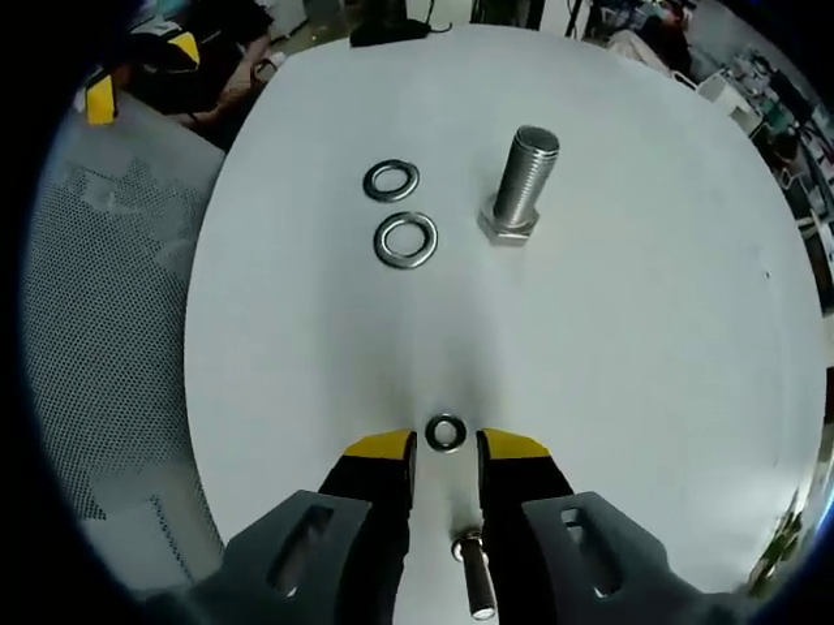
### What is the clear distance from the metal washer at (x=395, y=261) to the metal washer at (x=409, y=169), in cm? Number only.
1

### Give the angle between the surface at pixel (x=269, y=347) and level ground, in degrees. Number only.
0

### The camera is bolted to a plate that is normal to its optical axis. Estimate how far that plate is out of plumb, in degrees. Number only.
75

